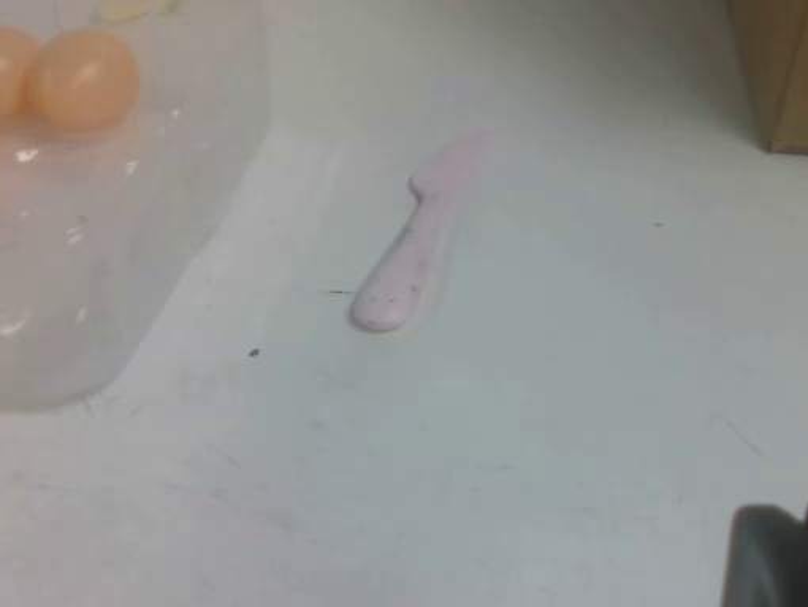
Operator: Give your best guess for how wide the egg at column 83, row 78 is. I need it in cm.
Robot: I'd put it at 5 centimetres.
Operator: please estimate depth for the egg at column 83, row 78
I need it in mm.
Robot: The depth is 387 millimetres.
